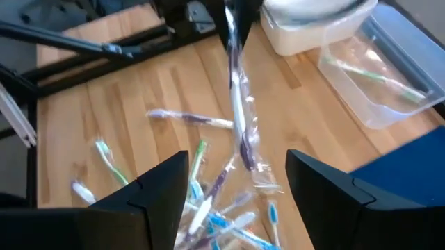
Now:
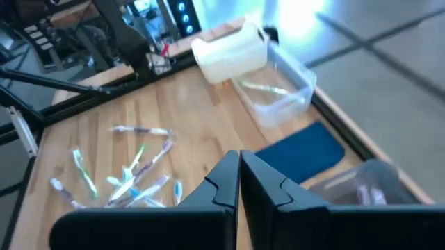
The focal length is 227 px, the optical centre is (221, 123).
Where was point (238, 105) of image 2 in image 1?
[326, 92]
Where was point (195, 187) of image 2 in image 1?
[293, 210]
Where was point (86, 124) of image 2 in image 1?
[103, 100]
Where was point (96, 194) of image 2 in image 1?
hidden
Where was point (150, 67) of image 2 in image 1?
[191, 21]
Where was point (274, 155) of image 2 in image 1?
[390, 170]
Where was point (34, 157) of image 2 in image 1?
[34, 147]
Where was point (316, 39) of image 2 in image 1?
out of view
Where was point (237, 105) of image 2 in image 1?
[324, 92]
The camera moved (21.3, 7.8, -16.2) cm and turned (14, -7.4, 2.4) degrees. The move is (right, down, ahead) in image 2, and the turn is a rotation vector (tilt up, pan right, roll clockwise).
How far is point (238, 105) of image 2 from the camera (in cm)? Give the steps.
Match in image 1: (326, 92)
Lens distortion: small
Without the rotation = (326, 92) rotated by (-14, 7.4, -2.4) degrees = (363, 142)
Shift in x = 363 − 238 = 125 px
Pixels from centre = 363 − 221 = 142 px
Depth = (focal length × move right − pixels from centre × move ahead) / shift = (227 × 21.3 − 142 × (-16.2)) / 125 = (4835.1 − (-2300.4)) / 125 = 7135.5 / 125 = 57.1 cm
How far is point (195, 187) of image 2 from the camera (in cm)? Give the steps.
Match in image 1: (293, 210)
Lens distortion: small
Without the rotation = (293, 210) rotated by (-14, 7.4, -2.4) degrees = (346, 285)
Shift in x = 346 − 195 = 151 px
Pixels from centre = 346 − 221 = 125 px
Depth = (focal length × move right − pixels from centre × move ahead) / shift = (227 × 21.3 − 125 × (-16.2)) / 151 = (4835.1 − (-2025)) / 151 = 6860.1 / 151 = 45.4 cm
